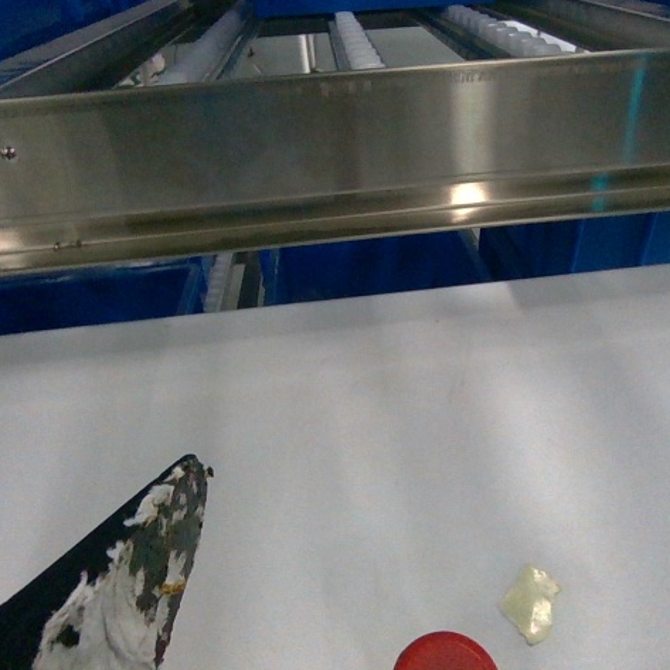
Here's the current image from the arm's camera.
Q: Along the gripper's pointing direction, how far is the fingertip plane from the red button, in meters?
A: about 0.040 m
